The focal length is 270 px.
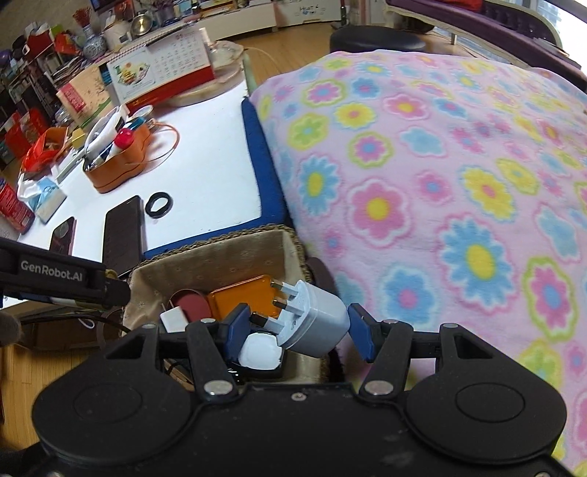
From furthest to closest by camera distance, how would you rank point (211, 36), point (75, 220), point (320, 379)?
point (211, 36) → point (75, 220) → point (320, 379)

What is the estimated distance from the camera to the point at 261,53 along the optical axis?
157.2 cm

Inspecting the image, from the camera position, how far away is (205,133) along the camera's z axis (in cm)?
50.3

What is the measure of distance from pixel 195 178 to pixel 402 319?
0.379m

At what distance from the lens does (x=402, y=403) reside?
51mm

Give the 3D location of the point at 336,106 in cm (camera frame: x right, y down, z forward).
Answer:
(4.9, -18.3, 33.8)

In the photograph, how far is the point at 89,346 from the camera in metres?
0.556

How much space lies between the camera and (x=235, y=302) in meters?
0.341

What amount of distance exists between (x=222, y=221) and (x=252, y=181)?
81 mm

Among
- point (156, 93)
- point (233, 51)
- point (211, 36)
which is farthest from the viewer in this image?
point (211, 36)

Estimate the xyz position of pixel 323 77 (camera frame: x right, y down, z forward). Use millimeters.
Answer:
(38, -269, 391)

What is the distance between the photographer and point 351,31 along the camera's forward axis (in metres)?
0.847

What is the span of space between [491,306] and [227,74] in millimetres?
738

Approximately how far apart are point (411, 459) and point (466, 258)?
0.191 metres

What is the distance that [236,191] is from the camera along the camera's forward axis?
394 mm

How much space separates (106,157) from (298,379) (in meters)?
0.521

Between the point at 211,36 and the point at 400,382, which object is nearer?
the point at 400,382

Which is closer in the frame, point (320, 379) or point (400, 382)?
point (400, 382)

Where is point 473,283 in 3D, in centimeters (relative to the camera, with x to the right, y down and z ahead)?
(13.2, 3.2, 17.8)

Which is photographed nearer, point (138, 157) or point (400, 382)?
point (400, 382)

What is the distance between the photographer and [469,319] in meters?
0.169

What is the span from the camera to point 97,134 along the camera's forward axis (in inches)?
16.73

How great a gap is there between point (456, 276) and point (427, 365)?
71 mm
